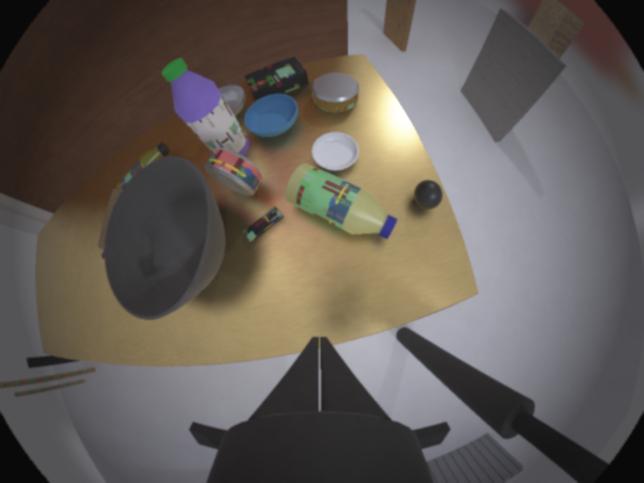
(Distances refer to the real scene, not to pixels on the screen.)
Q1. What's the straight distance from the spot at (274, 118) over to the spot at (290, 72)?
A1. About 10.4 centimetres.

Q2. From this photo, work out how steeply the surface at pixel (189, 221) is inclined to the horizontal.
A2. About 0 deg.

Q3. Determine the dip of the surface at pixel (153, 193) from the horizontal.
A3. About 70 deg.

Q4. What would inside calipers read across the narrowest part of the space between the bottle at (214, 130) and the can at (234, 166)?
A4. About 1.5 centimetres.

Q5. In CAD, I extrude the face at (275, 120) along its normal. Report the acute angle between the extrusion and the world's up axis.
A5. About 0 deg.

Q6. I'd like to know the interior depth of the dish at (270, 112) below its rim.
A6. About 2.4 centimetres.

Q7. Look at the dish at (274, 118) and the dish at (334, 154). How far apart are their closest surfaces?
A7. About 5.3 centimetres.

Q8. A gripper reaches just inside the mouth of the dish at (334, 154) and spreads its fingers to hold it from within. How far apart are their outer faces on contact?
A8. About 6.8 centimetres.

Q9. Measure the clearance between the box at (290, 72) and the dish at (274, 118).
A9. About 2.1 centimetres.

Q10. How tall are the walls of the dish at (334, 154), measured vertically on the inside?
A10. About 1.0 centimetres.

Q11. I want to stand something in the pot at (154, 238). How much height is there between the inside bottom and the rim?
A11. About 9.3 centimetres.

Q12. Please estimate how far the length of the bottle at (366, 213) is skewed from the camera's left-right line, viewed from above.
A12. About 29 deg.

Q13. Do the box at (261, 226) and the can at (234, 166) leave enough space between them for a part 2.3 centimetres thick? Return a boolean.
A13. True

